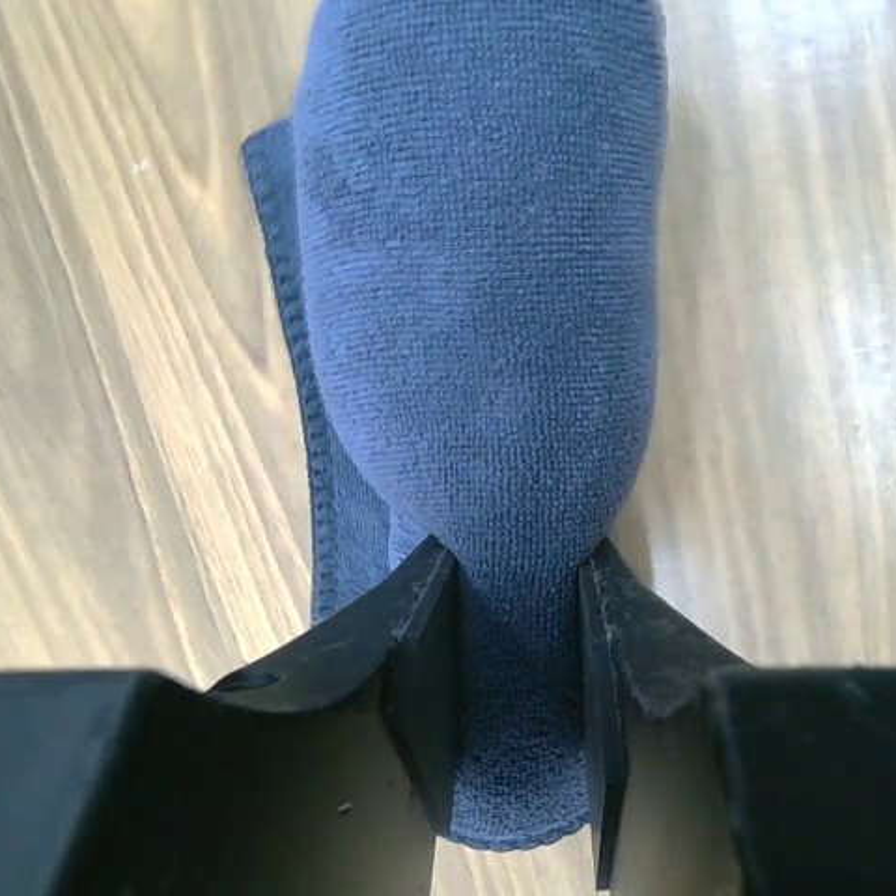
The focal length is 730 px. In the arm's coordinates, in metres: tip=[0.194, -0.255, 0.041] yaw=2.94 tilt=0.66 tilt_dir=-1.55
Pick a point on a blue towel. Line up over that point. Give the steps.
Blue towel: at (458, 182)
Spot straight below the gripper: (523, 538)
Offset right in the picture ≈ -0.002 m
Offset up in the picture ≈ 0.066 m
Picture right, in the arm's axes = (cos(yaw), sin(yaw)) = (cos(2.94), sin(2.94)) = (-0.980, 0.200)
Picture up, in the arm's axes = (-sin(yaw), cos(yaw)) = (-0.200, -0.980)
Move = offset right × picture right + offset up × picture up = -0.002 × (-0.980, 0.200) + 0.066 × (-0.200, -0.980) = (-0.011, -0.065) m
Goal = tip + move = (0.194, -0.255) + (-0.011, -0.065) = (0.183, -0.320) m
Length of the move = √((-0.011)² + (-0.065)²) = 0.066 m
Lined up to begin with (within 0.02 m)? 0.066 ≥ 0.02, so no
